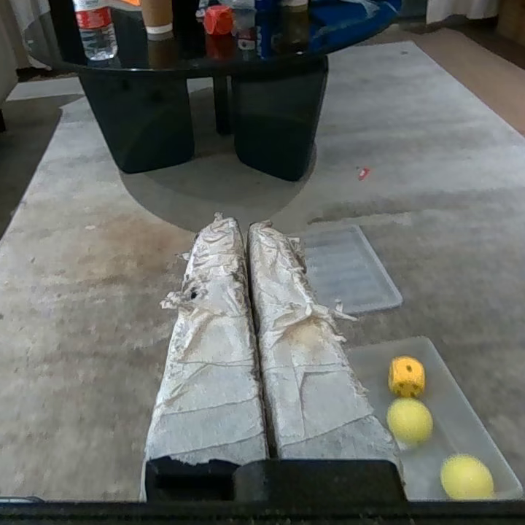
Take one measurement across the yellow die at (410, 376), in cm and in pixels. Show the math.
Real size ~ 5.7 cm
Edges: (389, 376), (424, 376)
Size in pixels = 424 - 389 = 35 px
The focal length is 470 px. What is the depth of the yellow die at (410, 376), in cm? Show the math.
Distance = focal length * real size / size in pixels = 470 * 5.7 / 35 = 76.5 cm
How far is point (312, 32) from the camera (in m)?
0.974
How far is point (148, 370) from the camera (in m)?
0.897
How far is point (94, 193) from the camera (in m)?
1.399
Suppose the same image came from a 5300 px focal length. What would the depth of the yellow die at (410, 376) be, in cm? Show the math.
Distance = focal length * real size / size in pixels = 5300 * 5.7 / 35 = 863.1 cm
